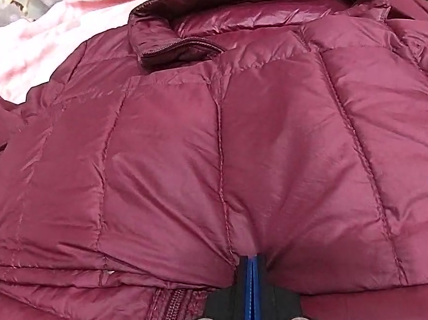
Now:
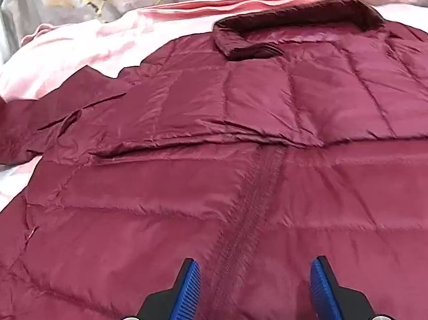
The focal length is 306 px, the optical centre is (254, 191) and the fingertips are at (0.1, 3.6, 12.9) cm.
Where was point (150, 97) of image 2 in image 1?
[26, 160]
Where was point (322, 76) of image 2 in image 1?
[271, 108]
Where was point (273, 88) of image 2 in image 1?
[181, 146]
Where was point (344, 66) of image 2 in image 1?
[314, 81]
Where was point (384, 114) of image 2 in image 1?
[391, 220]
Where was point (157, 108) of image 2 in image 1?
[23, 193]
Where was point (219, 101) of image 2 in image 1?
[94, 189]
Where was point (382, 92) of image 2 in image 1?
[387, 150]
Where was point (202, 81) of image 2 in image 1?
[83, 130]
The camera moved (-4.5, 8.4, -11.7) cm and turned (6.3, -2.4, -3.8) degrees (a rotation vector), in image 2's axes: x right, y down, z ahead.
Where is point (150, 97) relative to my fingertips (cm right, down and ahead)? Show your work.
Match in image 1: (26, 160)
Lens distortion: too large to triangulate
Depth by eye ≈ 31.5 cm
Right of the camera ≈ -11.6 cm
Down from the camera ≈ -10.5 cm
From the fingertips = (right, down, depth) - fingertips = (-11.6, -10.5, 31.5) - (0.1, 3.6, 12.9) = (-11.7, -14.1, 18.6) cm
Would closing now pinch that exact spot? no
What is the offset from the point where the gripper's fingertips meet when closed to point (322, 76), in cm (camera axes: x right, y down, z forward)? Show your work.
Match in image 1: (271, 108)
Lens distortion: too large to triangulate
Depth by eye ≈ 26.9 cm
Right of the camera ≈ 6.4 cm
Down from the camera ≈ -10.8 cm
From the fingertips = (right, down, depth) - fingertips = (6.4, -10.8, 26.9) - (0.1, 3.6, 12.9) = (6.3, -14.4, 14.0) cm
Would closing now pinch that exact spot? no
